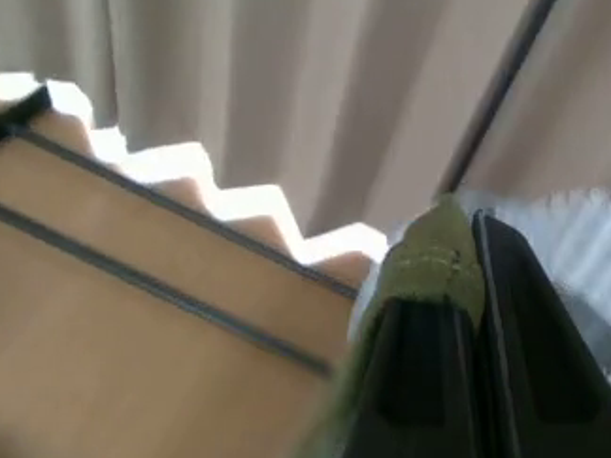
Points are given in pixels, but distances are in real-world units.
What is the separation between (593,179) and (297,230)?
497mm

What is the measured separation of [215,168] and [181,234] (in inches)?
5.73

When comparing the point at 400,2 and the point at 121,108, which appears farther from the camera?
the point at 121,108

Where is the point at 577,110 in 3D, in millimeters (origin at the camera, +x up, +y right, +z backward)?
(164, 371, -791)

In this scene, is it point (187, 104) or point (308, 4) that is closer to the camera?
point (308, 4)

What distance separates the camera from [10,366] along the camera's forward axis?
2.794ft

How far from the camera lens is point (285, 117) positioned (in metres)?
0.99

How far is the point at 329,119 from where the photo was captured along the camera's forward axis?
3.220 ft

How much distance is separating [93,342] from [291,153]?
417 mm

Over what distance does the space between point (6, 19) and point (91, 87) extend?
0.15 meters

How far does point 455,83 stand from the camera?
841 millimetres

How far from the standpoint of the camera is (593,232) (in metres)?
0.71

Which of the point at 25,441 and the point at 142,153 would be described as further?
the point at 142,153

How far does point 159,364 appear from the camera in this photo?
883 mm

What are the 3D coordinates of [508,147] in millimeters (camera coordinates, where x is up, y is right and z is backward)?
(121, 301, -880)

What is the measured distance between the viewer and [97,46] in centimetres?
103.1

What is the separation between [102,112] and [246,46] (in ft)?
1.06

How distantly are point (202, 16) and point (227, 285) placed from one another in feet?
1.29

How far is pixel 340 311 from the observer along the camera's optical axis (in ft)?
3.23

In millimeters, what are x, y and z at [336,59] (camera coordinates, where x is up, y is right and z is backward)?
(241, 48, -893)

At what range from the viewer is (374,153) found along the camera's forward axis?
3.258 feet
